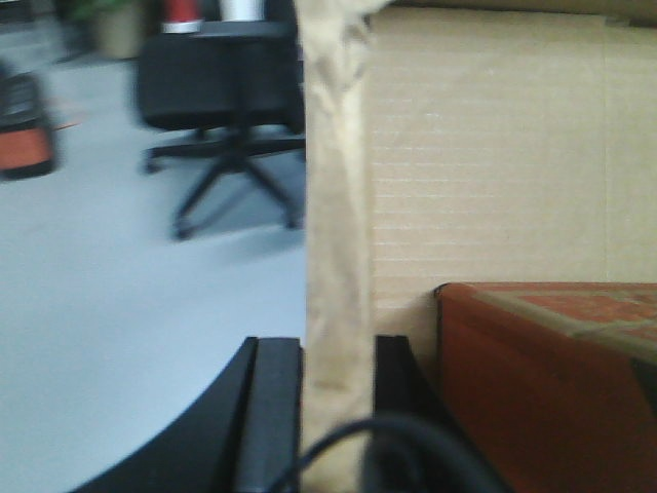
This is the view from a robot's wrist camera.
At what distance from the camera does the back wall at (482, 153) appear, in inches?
~10.0 inches
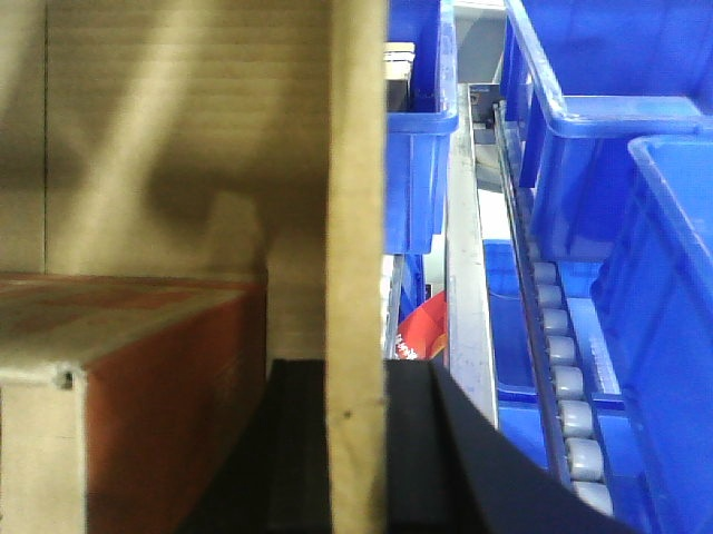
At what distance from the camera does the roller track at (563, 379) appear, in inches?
~19.1 inches
